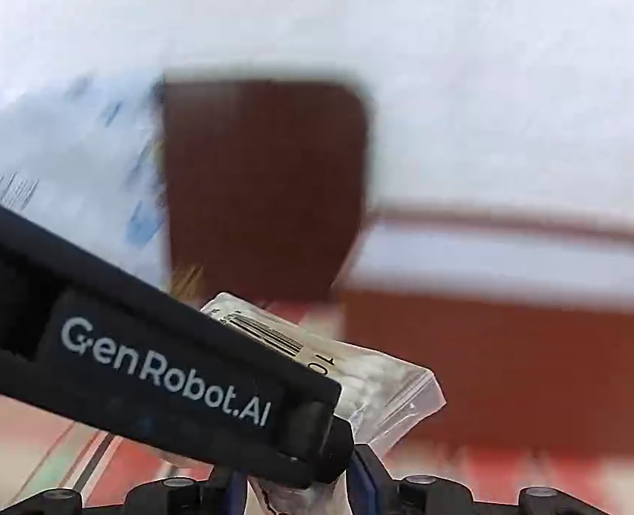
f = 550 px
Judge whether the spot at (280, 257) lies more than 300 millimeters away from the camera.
yes
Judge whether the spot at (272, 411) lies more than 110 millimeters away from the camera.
no
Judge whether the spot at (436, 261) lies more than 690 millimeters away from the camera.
no
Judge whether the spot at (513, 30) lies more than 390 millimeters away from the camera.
yes
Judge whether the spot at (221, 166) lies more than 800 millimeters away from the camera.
no
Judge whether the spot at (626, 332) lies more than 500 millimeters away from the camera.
no
